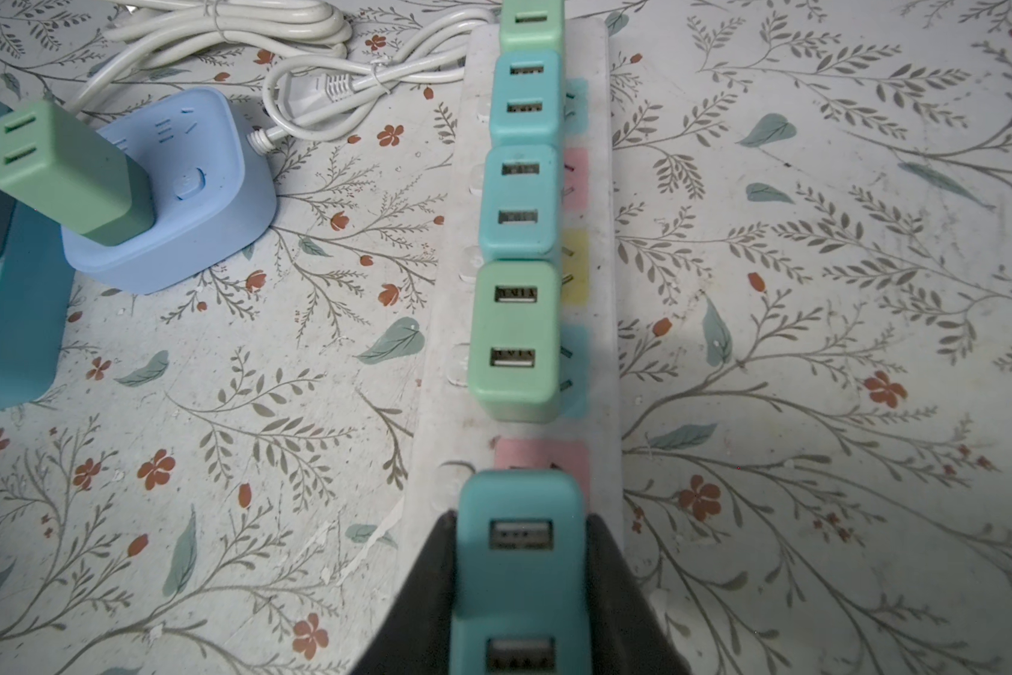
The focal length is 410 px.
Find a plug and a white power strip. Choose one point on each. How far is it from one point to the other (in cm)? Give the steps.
Plug: pixel (56, 166), depth ~ 16.2 cm
White power strip: pixel (465, 444), depth ~ 15.1 cm
Gap across the image ~ 19.4 cm
Depth gap = 16.2 - 15.1 = 1.1 cm
Distance = sqrt(gap across the image**2 + depth gap**2) = sqrt(19.4**2 + 1.1**2) = 19.4 cm
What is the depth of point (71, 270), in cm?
23.4
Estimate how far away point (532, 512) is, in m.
0.08
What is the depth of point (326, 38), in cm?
26.5
